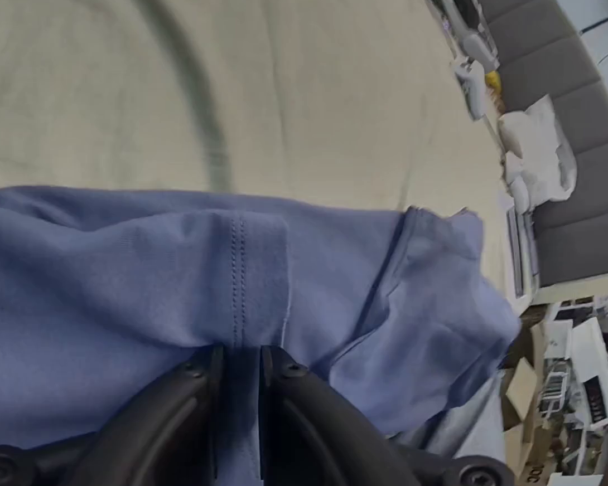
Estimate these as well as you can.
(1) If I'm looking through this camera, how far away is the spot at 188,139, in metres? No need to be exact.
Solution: 0.13m
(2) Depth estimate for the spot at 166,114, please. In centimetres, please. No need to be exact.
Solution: 12cm
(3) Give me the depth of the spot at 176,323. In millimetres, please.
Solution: 104mm
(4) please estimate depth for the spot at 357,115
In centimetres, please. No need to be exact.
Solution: 22cm
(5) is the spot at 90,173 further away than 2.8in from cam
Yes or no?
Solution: yes
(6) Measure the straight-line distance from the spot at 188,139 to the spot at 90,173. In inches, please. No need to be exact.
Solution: 2in
